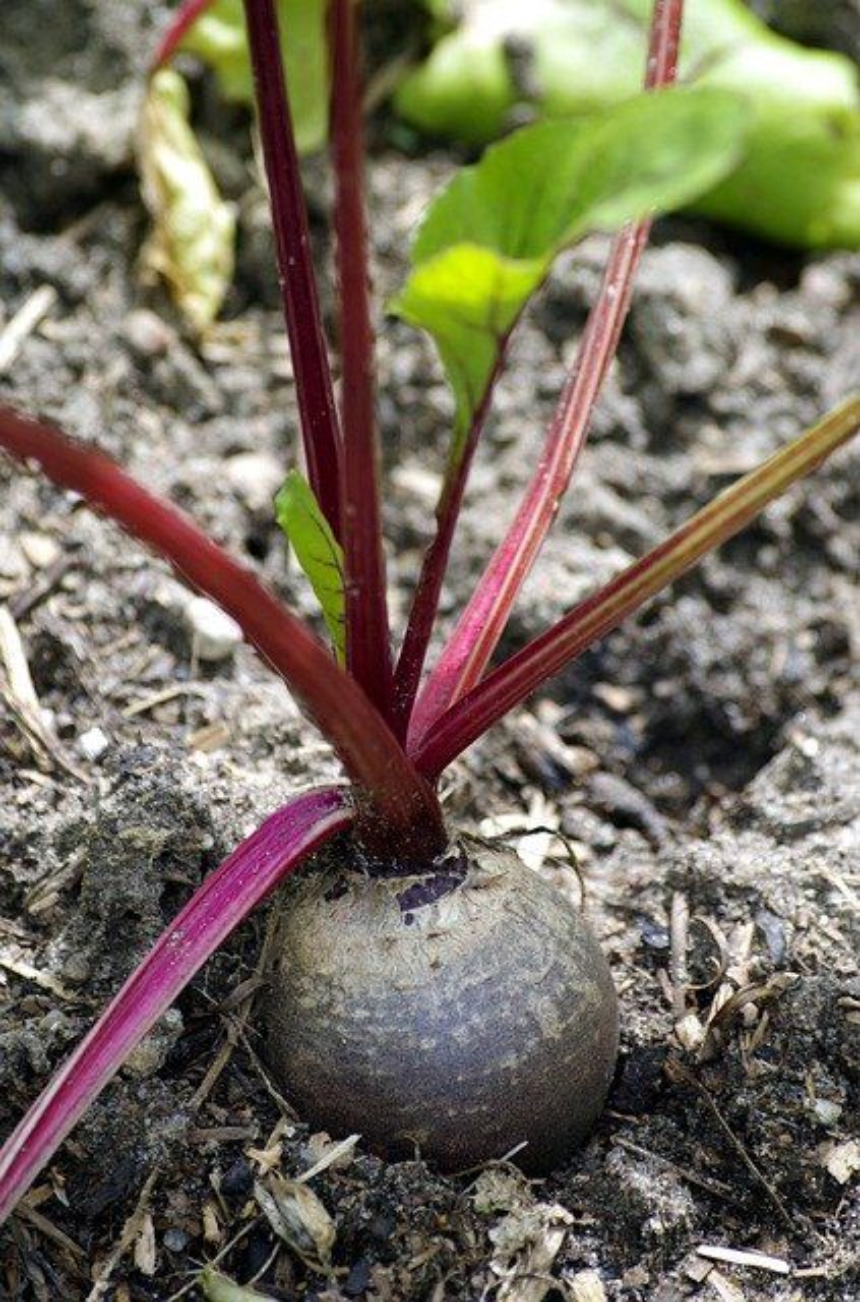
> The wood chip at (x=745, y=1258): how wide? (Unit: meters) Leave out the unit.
0.003
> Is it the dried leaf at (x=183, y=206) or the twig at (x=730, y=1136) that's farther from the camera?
dried leaf
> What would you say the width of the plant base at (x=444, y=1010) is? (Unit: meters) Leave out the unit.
0.073
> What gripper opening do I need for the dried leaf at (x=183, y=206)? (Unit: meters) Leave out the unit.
0.024
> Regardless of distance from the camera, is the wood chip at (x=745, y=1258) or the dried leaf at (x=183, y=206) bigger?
dried leaf
